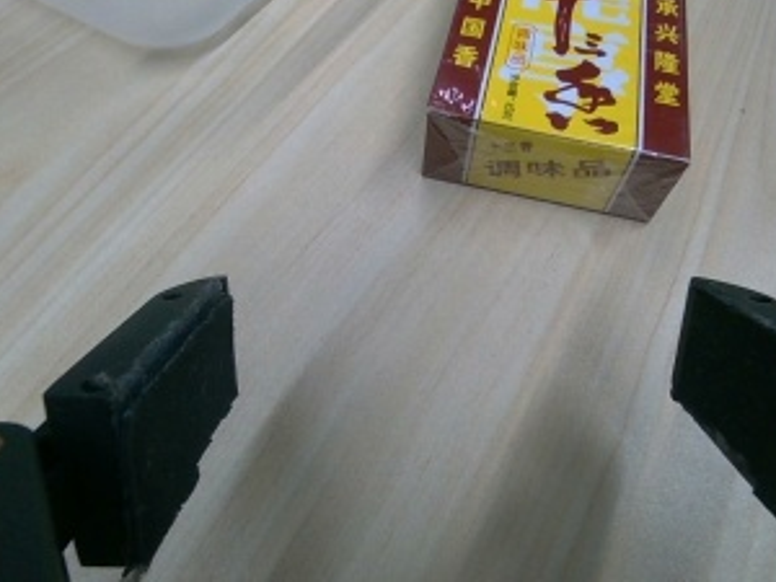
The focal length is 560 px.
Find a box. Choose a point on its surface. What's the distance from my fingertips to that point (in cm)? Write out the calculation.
Where the fingertips would meet: pixel (454, 309), depth ≈ 11.4 cm
Box: pixel (557, 125), depth ≈ 12.5 cm
Ahead = object depth − fingertip depth = 12.5 − 11.4 = 1.1 cm
Right of the fingertips ≈ 2.4 cm
Down from the fingertips ≈ -4.0 cm
Total distance = √(ahead² + right² + down²) = √(1.1² + 2.4² + (-4.0)²) = 4.8 cm
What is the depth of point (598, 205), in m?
0.140
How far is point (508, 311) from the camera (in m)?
0.128
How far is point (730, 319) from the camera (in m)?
0.082
